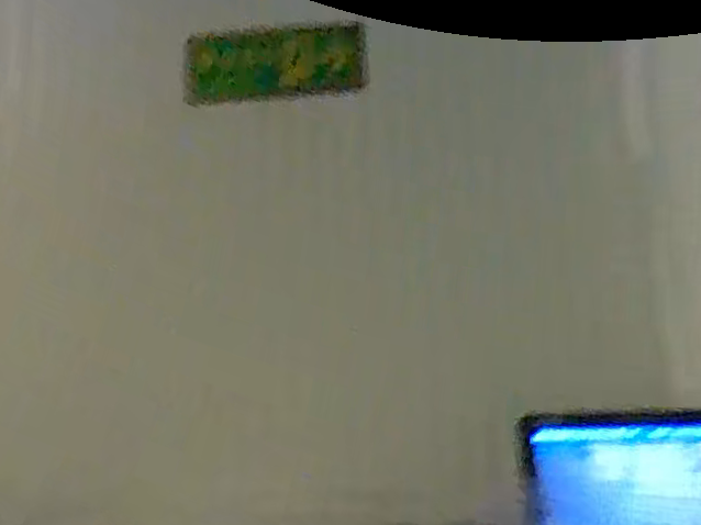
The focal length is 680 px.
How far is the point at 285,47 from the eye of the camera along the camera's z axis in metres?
1.05

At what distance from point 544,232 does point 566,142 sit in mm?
141

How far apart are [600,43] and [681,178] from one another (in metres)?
0.26

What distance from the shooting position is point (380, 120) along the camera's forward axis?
1055 mm

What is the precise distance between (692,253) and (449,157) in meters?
0.41

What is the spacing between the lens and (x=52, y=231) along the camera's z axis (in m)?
1.25

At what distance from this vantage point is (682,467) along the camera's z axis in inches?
26.83

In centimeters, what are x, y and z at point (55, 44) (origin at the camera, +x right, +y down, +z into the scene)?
(-50.0, -36.9, 115.3)

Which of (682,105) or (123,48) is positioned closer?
(682,105)

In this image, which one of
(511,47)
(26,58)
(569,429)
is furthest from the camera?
(26,58)

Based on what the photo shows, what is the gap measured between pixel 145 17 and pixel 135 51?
0.204ft

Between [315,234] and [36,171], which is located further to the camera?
[36,171]

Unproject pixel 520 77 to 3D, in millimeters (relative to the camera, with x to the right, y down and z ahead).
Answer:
(251, -274, 1007)

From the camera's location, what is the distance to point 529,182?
101.6 cm

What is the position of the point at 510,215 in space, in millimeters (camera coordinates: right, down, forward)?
(240, -70, 1021)

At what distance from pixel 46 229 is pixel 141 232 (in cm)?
16.6

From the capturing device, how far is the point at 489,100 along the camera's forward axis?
1.02 m

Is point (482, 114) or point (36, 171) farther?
point (36, 171)

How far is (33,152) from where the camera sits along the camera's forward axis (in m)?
1.20

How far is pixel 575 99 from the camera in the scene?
102.3 centimetres

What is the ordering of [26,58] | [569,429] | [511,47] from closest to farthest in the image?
[569,429], [511,47], [26,58]

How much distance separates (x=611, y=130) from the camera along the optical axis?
1042mm

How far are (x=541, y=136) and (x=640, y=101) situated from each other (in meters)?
0.17
